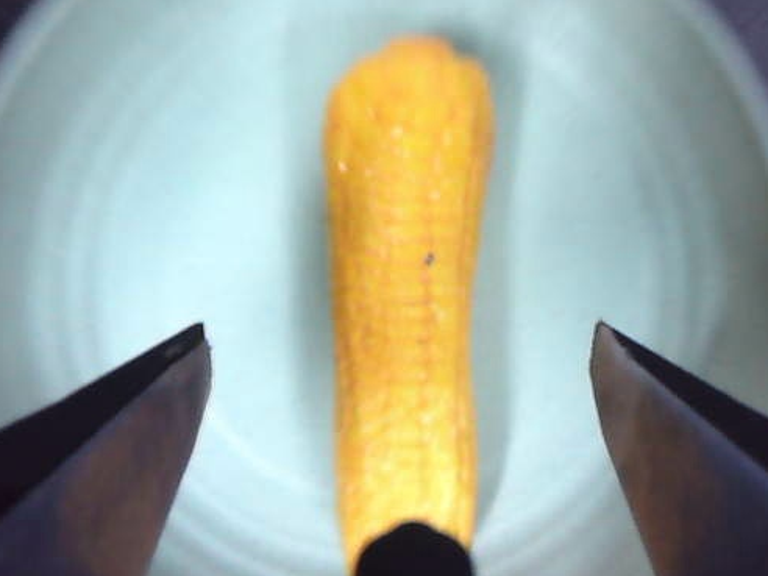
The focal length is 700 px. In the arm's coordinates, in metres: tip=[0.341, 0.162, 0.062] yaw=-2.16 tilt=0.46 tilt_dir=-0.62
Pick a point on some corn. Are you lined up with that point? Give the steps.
Corn: pixel (400, 358)
Going straight down, the gripper lands at: (400, 331)
Gap right in the picture: about -0.001 m
Gap up in the picture: about -0.006 m
Picture right, in the arm's axes = (cos(yaw), sin(yaw)) = (cos(-2.16), sin(-2.16)) = (-0.556, -0.831)
Picture up, in the arm's axes = (-sin(yaw), cos(yaw)) = (0.831, -0.556)
Move = gap right * picture right + gap up * picture up = -0.001 * (-0.556, -0.831) + (-0.006) * (0.831, -0.556) = (-0.004, 0.004) m
New position = tip + move = (0.341, 0.162) + (-0.004, 0.004) = (0.337, 0.166) m
Length of the move = sqrt((-0.004)^2 + 0.004^2) = 0.006 m
Lined up (within 0.02 m)? 0.006 < 0.02, so yes
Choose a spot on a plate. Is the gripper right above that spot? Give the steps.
Plate: pixel (96, 191)
Going straight down, the gripper lands at: (400, 331)
Gap right in the picture: about -0.081 m
Gap up in the picture: about 0.033 m
Picture right, in the arm's axes = (cos(yaw), sin(yaw)) = (cos(-2.16), sin(-2.16)) = (-0.556, -0.831)
Picture up, in the arm's axes = (-sin(yaw), cos(yaw)) = (0.831, -0.556)
Move = gap right * picture right + gap up * picture up = -0.081 * (-0.556, -0.831) + 0.033 * (0.831, -0.556) = (0.072, 0.049) m
New position = tip + move = (0.341, 0.162) + (0.072, 0.049) = (0.413, 0.211) m
Length of the move = sqrt(0.072^2 + 0.049^2) = 0.087 m
Lined up (within 0.02 m)? 0.087 >= 0.02, so no
